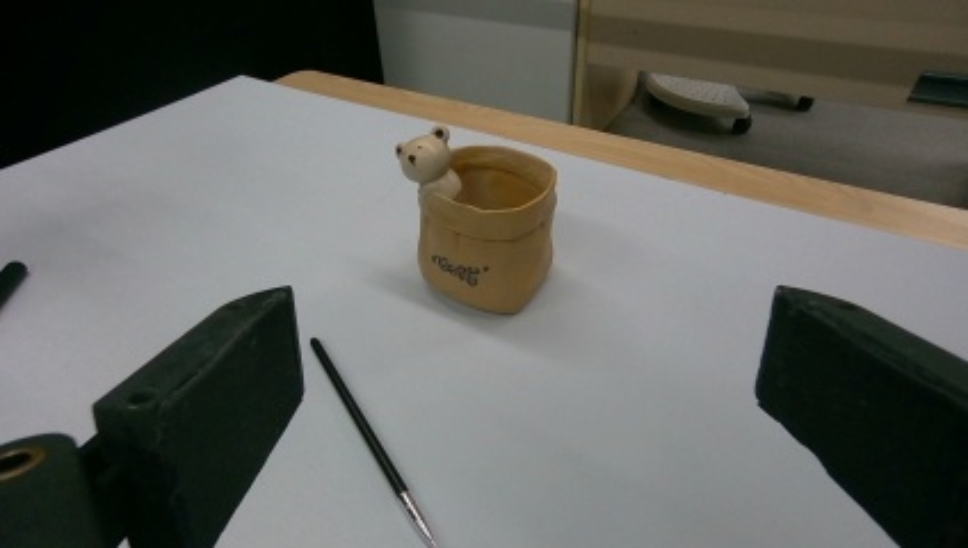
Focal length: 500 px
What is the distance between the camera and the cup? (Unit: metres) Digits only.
0.260

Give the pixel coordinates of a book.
Not in view

